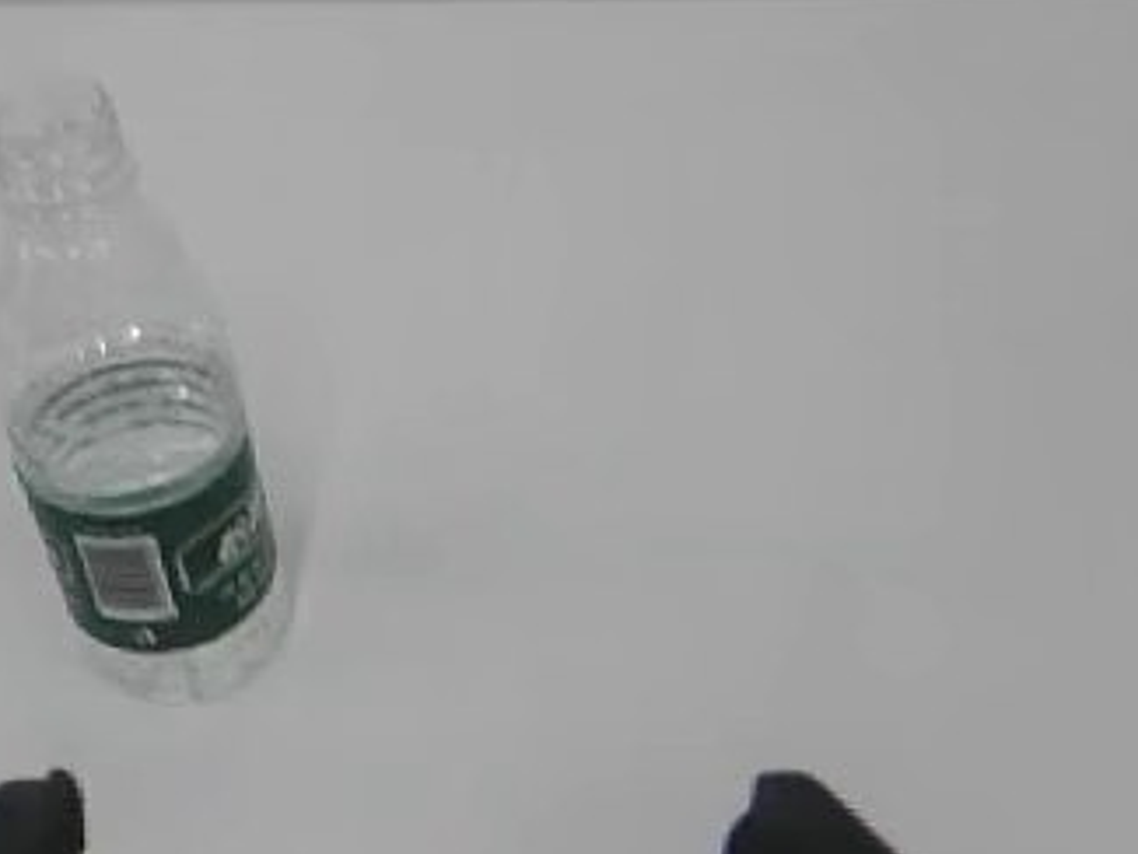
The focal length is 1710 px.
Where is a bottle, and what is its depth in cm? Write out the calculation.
Location: (113, 372)
Edge pixels: (5, 419), (233, 362)
Apparent size = √((233 - 5)² + (419 - 362)²) = 235 px
Physical size ≈ 5.5 cm
Depth = focal length · physical size / apparent size = 1710 · 5.5 / 235 = 40.0 cm
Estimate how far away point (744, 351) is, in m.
0.551
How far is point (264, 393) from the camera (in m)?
0.555
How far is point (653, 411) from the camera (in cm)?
53.4
